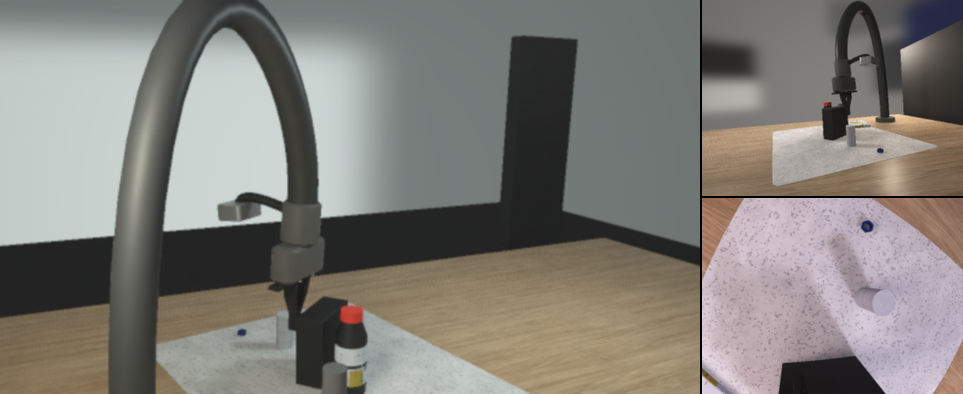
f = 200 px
<question>camera to the box at 840,390 distance pls
I need it in mm.</question>
<answer>155 mm</answer>
<question>In terms of distance from the camera, by what margin does pixel 911,259 exceed pixel 710,295, in mm?</question>
<answer>46 mm</answer>
<question>Which is closest to the camera between the cylinder at 876,301 and the nut at 870,224?</question>
<answer>The cylinder</answer>
